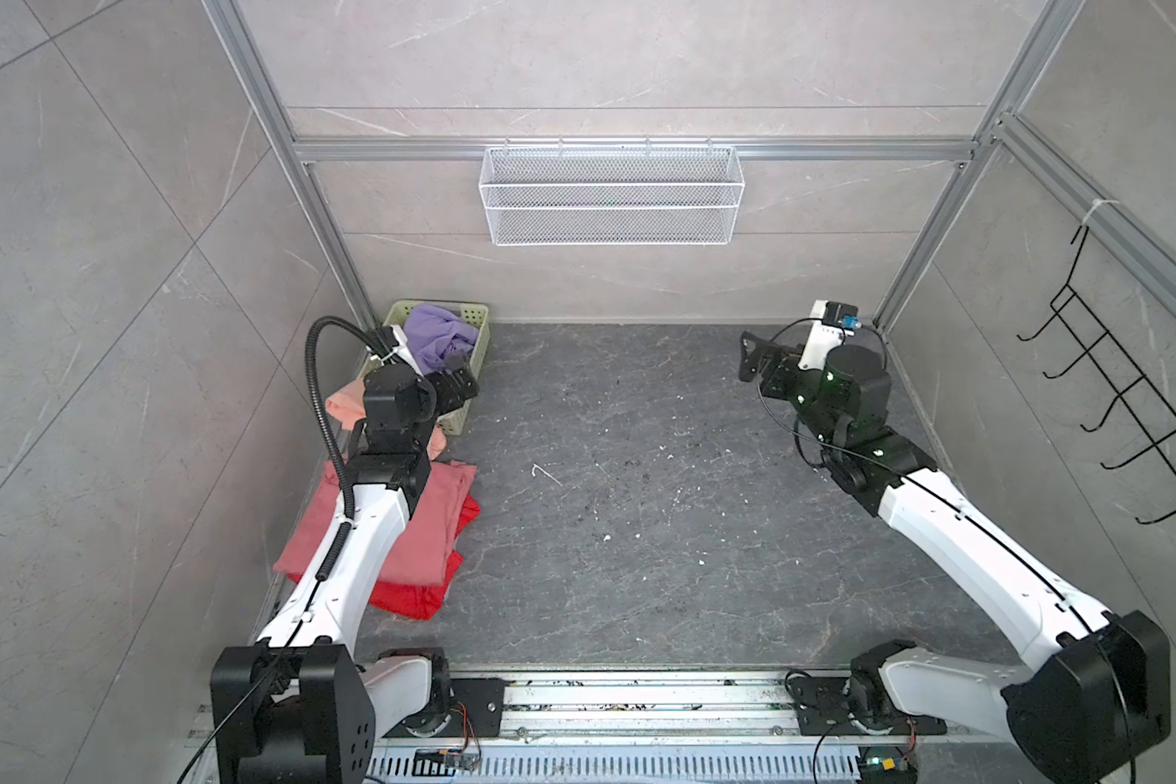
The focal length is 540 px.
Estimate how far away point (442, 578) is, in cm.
82.3
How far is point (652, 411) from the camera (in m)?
1.08
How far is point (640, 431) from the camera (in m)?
1.05
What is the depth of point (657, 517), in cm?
93.7
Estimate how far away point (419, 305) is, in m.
1.15
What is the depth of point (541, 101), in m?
0.89
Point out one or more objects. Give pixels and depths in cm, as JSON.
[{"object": "white wire mesh basket", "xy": [533, 202], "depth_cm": 95.3}]
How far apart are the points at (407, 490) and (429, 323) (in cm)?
60.2
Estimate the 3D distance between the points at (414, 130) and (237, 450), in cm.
59.3
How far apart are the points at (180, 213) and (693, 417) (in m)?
0.88
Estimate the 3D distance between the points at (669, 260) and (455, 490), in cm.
62.9
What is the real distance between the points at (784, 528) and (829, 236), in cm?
58.7
